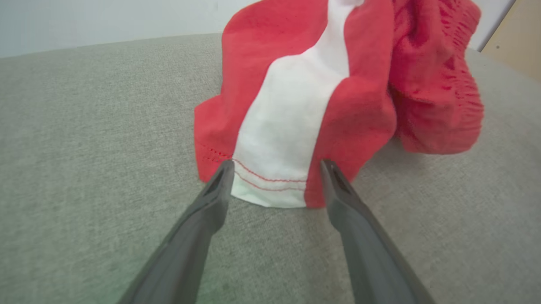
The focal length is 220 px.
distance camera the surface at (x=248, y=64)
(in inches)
That's 4.7 inches.

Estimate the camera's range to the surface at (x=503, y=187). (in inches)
6.1 inches from the camera.

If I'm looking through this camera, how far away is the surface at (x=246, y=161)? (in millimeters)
About 113 millimeters.

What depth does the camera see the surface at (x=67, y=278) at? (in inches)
It's 3.2 inches away.

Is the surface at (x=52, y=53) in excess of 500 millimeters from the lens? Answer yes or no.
no

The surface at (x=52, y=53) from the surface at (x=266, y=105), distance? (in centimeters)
Close to 25.7 centimeters.

